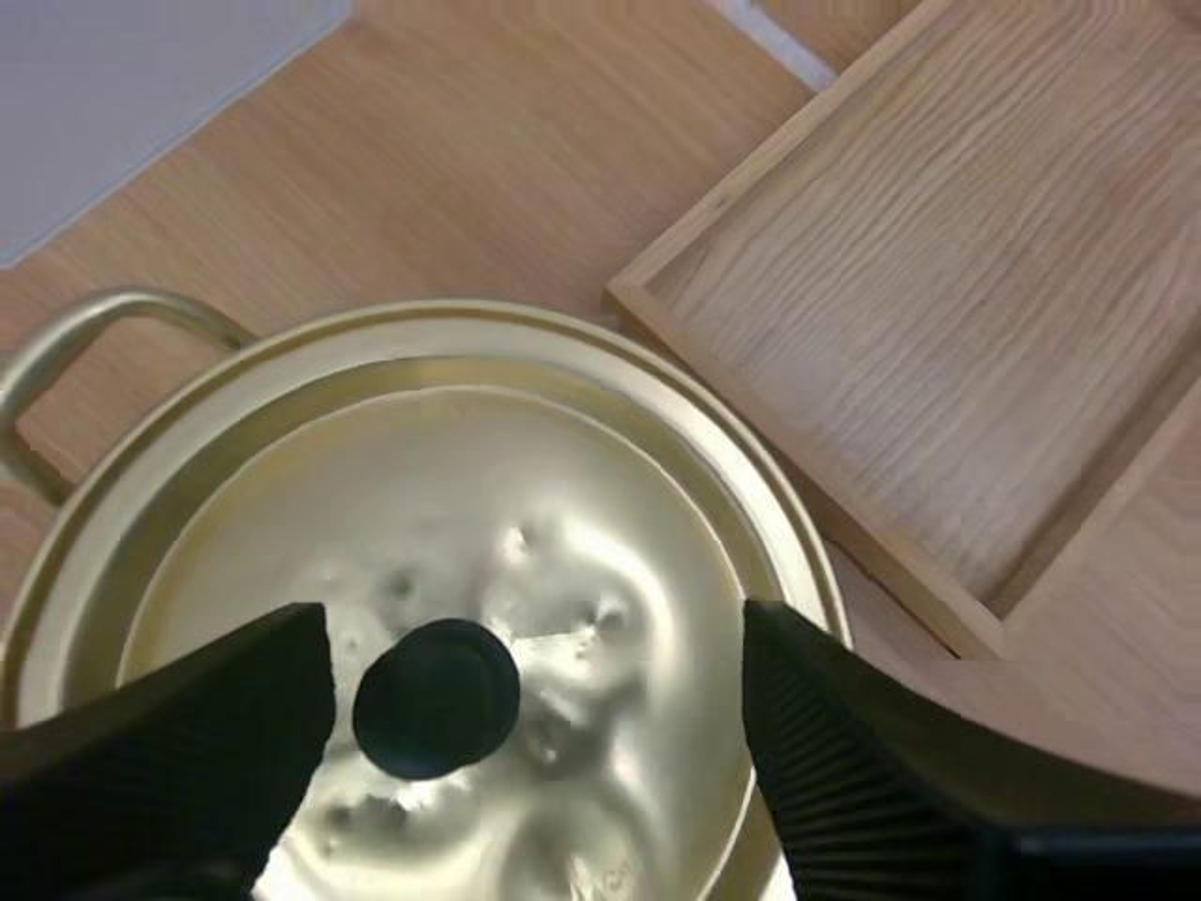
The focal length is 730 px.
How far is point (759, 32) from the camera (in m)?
0.28
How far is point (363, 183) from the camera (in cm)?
25.0
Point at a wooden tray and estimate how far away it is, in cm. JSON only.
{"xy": [935, 290], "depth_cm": 24.7}
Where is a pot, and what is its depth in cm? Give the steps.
Location: (402, 464)
Edge pixels: (19, 595), (837, 595)
Apparent size = 837 − 19 = 818 px
True size ≈ 16.6 cm
Distance from the camera = focal length × true size / apparent size = 730 × 16.6 / 818 = 14.8 cm
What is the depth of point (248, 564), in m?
0.15
